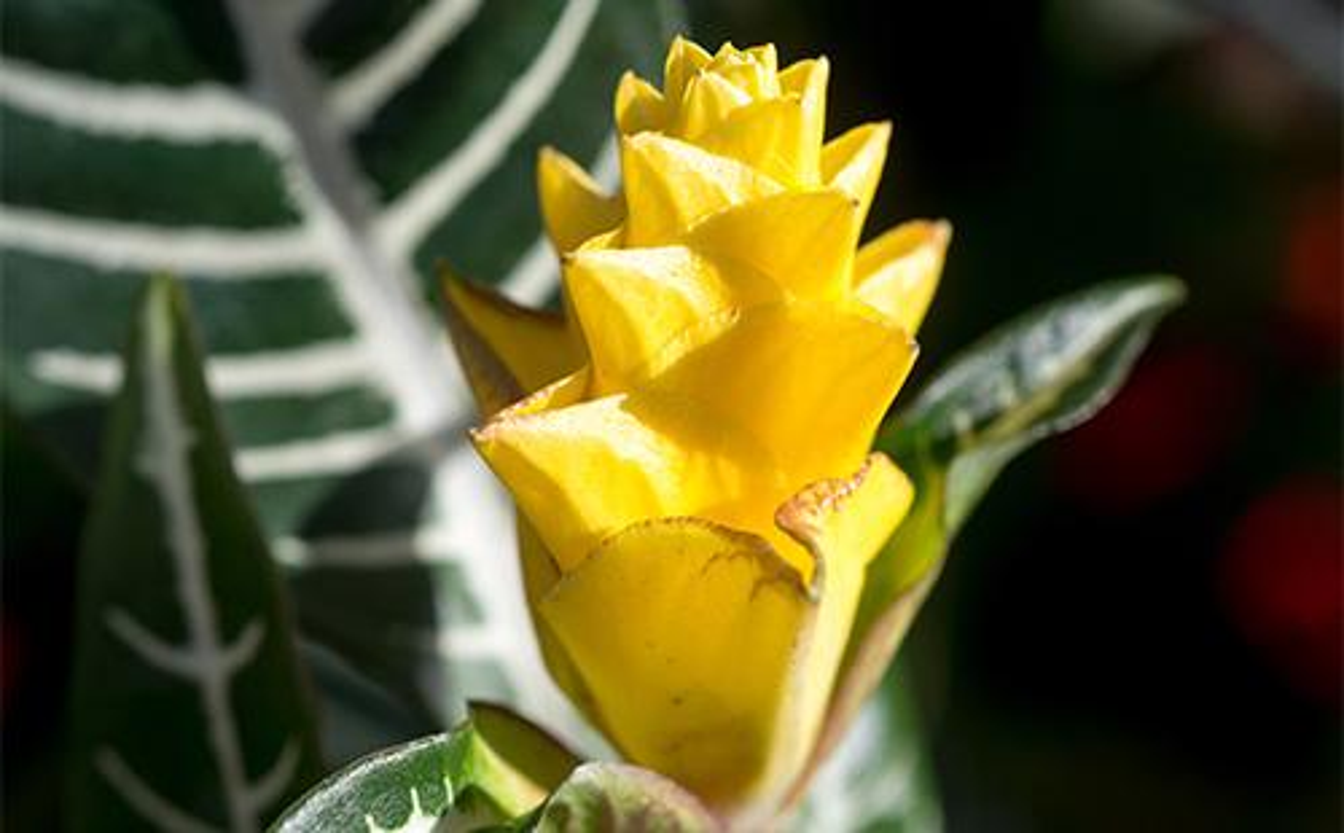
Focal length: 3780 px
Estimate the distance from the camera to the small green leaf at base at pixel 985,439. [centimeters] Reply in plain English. It's 47.8 cm away.
